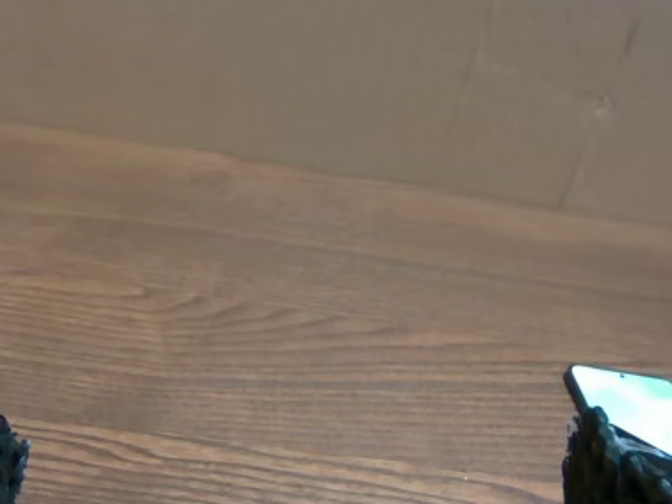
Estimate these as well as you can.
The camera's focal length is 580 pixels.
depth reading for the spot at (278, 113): 59.3 cm.
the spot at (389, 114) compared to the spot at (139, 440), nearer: The spot at (139, 440).
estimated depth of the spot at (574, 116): 60.9 cm.
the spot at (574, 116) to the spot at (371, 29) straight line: 23.1 cm.
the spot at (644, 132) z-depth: 62.0 cm.
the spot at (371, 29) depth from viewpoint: 55.5 cm.
